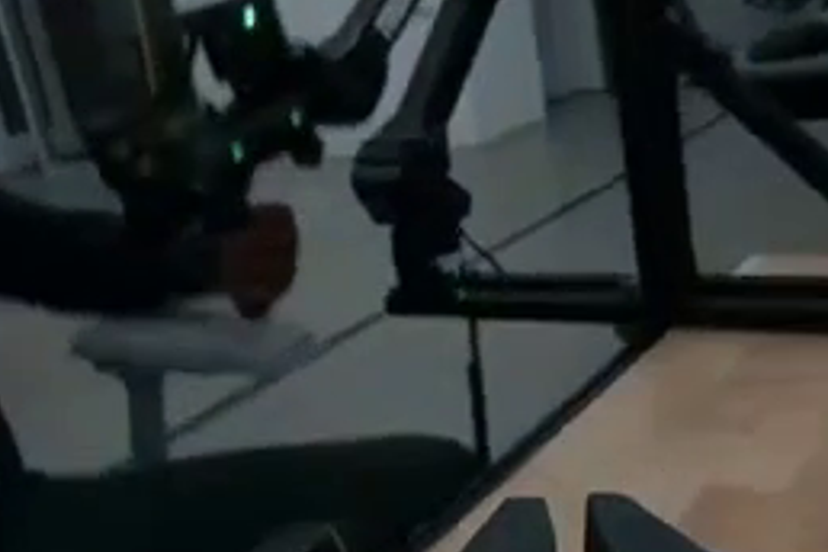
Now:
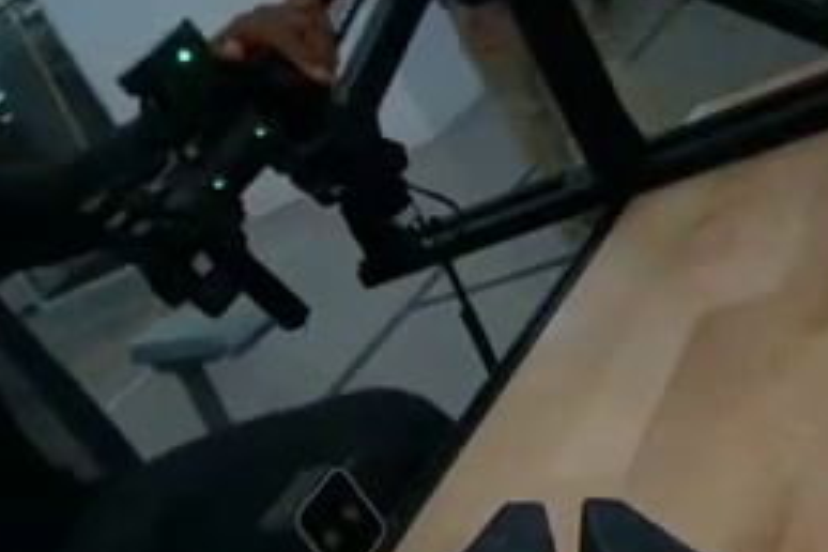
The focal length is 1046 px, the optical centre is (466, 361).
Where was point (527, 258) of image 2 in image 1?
[555, 347]
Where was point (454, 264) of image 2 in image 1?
[479, 324]
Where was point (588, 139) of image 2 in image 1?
[648, 258]
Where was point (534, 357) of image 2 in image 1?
[531, 469]
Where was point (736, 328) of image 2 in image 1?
[738, 516]
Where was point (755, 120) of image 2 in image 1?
[808, 298]
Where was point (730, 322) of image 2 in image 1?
[733, 506]
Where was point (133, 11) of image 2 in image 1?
out of view
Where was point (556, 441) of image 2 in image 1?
out of view
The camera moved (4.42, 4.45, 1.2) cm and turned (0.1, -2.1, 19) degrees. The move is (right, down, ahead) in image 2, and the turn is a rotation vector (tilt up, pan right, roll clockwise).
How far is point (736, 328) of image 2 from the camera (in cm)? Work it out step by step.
Same point in image 1: (738, 516)
Lens distortion: small
With the camera's turn undone = (738, 516) rotated by (-0.1, 2.1, -19) degrees = (815, 415)
Disparity in y = 415 - 328 = 87 px
Pixels from centre = 415 - 361 = 54 px
Depth = (focal length × move down - pixels from centre × move ahead) / disparity = (1046 × 4.45 - 54 × 1.2) / 87 = (4654.7 - 64.8) / 87 = 4589.9 / 87 = 52.8 cm
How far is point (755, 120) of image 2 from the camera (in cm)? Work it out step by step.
Same point in image 1: (808, 298)
Lens distortion: small
With the camera's turn undone = (808, 298) rotated by (-0.1, 2.1, -19) degrees = (811, 183)
Disparity in y = 183 - 120 = 63 px
Pixels from centre = 183 - 361 = -178 px
Depth = (focal length × move down - pixels from centre × move ahead) / disparity = (1046 × 4.45 - (-178) × 1.2) / 63 = (4654.7 - (-213.6)) / 63 = 4868.3 / 63 = 77.3 cm
